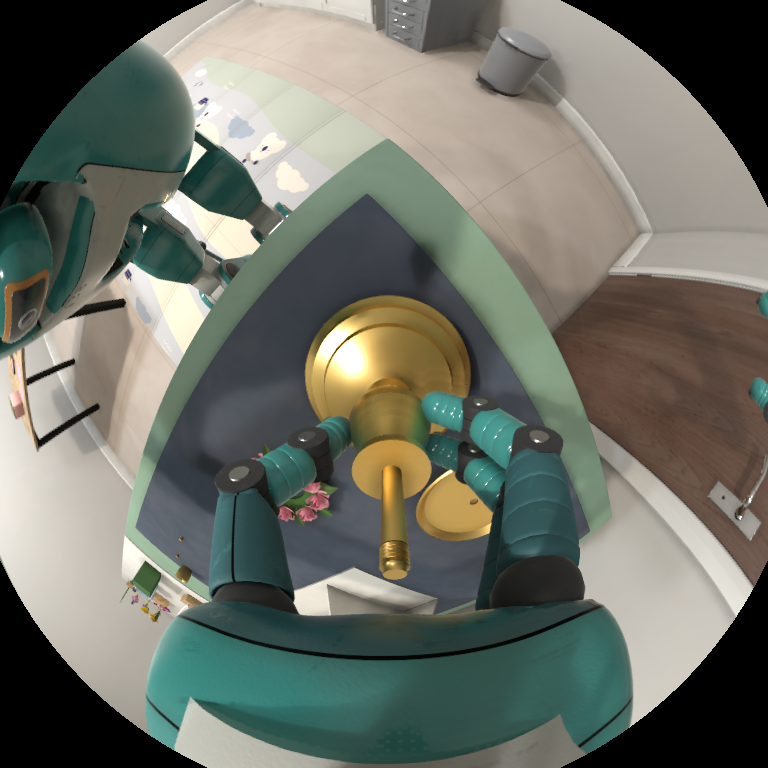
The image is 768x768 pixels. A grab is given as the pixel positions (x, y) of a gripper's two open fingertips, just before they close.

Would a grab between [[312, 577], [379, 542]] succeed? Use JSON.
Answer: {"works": false, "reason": "misses"}

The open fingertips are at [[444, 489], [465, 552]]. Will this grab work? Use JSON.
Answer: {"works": false, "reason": "finger_hits_object"}

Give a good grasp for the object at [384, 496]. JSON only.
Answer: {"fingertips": [[347, 495], [438, 492]]}

